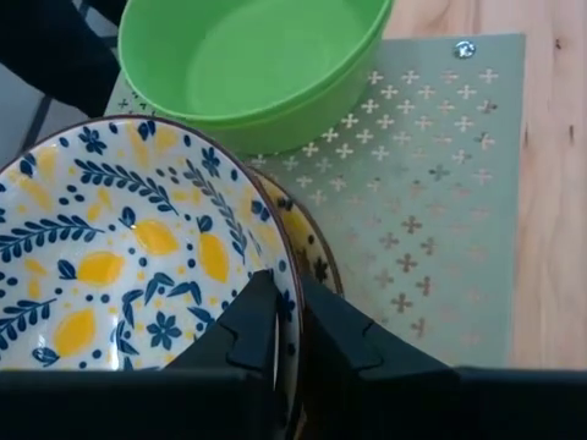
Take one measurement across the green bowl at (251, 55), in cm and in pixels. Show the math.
Actual span ≈ 9.8 cm
Edges: (125, 77), (365, 77)
Span in pixels = 365 − 125 = 240 px
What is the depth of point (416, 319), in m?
0.149
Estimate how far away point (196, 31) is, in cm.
20.5
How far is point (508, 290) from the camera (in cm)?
14.1
